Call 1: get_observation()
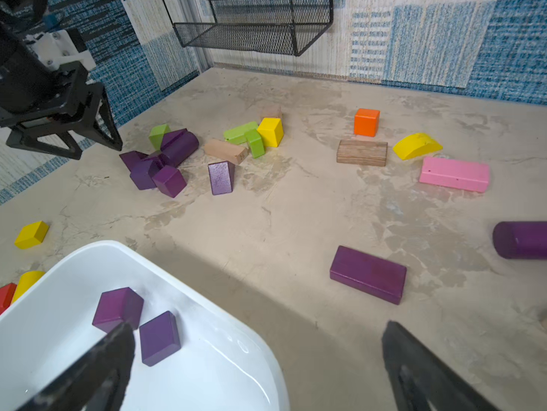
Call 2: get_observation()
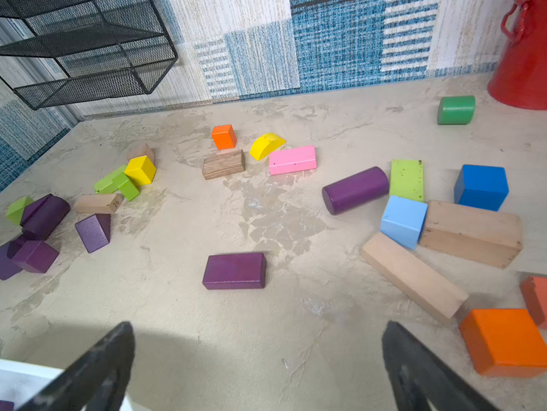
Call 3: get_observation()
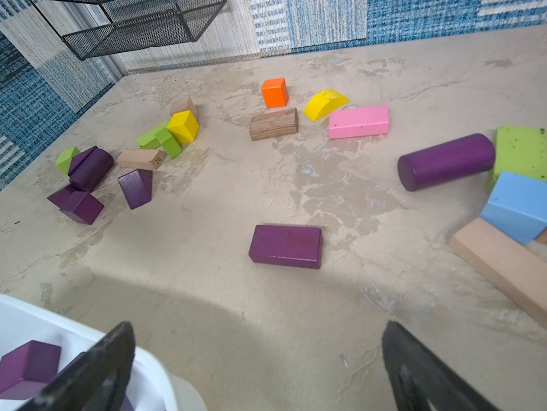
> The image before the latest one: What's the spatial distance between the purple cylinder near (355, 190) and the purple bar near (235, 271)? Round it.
Just about 14 cm.
